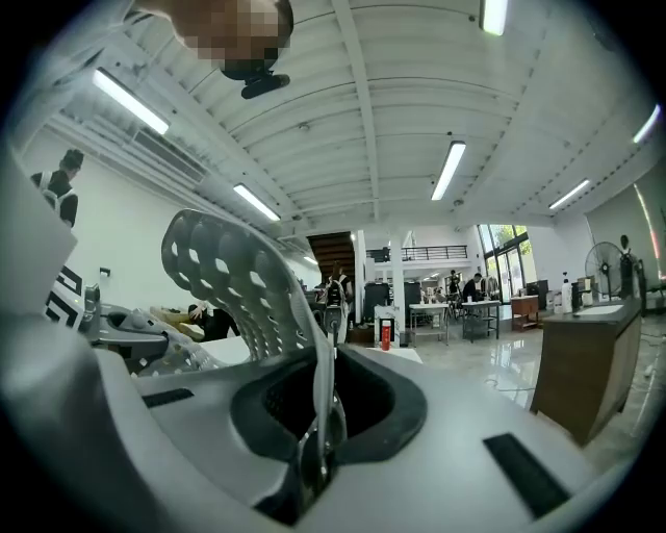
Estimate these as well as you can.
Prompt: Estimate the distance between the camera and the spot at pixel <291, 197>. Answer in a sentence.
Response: The photo places the spot at pixel <291, 197> at a depth of 2.77 m.

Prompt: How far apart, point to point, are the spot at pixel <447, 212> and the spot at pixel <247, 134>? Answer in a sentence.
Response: From the spot at pixel <447, 212> to the spot at pixel <247, 134> it is 3.92 m.

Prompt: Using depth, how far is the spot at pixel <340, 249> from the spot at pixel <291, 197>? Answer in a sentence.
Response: distance from the spot at pixel <340, 249> to the spot at pixel <291, 197> is roughly 2.03 m

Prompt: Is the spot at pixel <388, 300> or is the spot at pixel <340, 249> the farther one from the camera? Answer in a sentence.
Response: Of the pair the spot at pixel <388, 300> and the spot at pixel <340, 249>, the one farther out is the spot at pixel <340, 249>.

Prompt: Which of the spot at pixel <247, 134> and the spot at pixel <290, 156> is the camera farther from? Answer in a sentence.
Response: Out of the spot at pixel <247, 134> and the spot at pixel <290, 156>, the one further from the camera is the spot at pixel <290, 156>.

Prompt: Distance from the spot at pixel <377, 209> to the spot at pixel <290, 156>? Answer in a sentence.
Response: Going straight from the spot at pixel <290, 156> to the spot at pixel <377, 209> covers 1.82 m.

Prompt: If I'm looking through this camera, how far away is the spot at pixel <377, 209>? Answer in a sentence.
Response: From the lens, the spot at pixel <377, 209> is about 2.90 m away.

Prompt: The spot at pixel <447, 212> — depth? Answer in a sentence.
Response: The photo places the spot at pixel <447, 212> at a depth of 2.95 m.

